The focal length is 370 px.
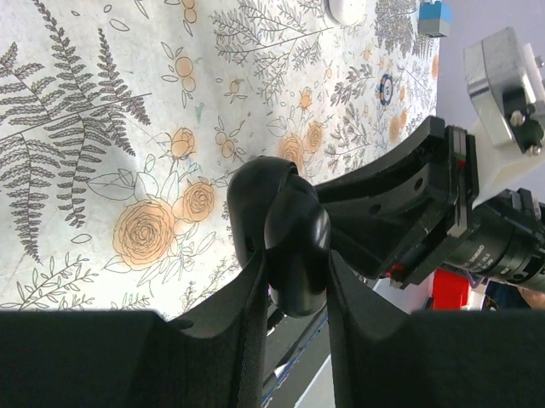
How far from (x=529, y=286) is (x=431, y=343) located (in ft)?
0.778

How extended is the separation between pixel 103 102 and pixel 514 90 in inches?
7.36

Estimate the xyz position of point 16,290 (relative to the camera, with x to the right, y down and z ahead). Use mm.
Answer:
(-111, 38, 169)

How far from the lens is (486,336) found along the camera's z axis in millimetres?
31

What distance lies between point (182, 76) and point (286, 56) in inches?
4.20

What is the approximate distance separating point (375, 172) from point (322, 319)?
0.237 m

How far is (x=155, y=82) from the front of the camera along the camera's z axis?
20.6 cm

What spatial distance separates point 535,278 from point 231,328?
21.9 centimetres

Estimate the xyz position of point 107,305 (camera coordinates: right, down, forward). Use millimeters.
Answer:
(-88, 55, 205)

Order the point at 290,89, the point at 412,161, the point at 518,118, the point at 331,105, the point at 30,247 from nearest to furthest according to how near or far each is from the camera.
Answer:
1. the point at 518,118
2. the point at 30,247
3. the point at 412,161
4. the point at 290,89
5. the point at 331,105

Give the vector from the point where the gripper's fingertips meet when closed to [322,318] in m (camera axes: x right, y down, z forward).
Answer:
(0.046, 0.111, 0.267)

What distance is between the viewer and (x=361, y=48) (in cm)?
39.3

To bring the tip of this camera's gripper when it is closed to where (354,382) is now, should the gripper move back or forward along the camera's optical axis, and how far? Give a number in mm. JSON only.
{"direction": "back", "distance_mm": 83}

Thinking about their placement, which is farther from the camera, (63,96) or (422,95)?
(422,95)

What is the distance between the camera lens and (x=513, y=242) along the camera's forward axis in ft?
0.658

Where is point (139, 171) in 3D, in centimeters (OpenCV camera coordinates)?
(-7.2, -1.8, 20.7)

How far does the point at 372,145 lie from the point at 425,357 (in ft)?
1.477

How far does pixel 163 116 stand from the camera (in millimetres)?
213

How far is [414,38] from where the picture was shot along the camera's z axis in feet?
1.717

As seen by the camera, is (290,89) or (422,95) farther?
(422,95)

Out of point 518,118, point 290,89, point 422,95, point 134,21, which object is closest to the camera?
point 518,118

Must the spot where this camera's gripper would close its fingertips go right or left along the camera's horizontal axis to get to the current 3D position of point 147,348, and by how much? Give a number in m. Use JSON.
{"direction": "left", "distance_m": 0.025}

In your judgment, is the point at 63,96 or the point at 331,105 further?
the point at 331,105

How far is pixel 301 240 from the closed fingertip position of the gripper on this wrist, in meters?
0.028

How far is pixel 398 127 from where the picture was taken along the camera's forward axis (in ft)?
1.744

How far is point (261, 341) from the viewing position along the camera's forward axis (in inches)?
4.36

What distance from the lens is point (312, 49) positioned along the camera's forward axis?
1.046 feet
